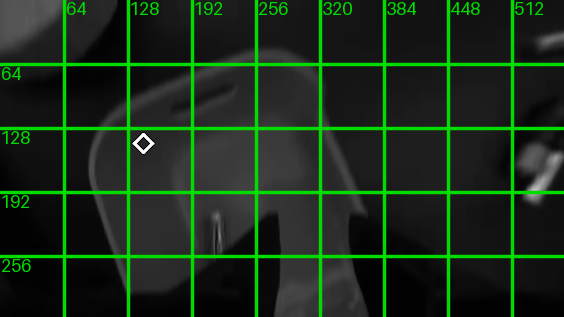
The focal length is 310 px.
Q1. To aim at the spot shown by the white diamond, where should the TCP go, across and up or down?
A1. 8.1 cm left; 1.8 cm up.

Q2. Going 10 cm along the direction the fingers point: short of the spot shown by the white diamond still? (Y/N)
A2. N.

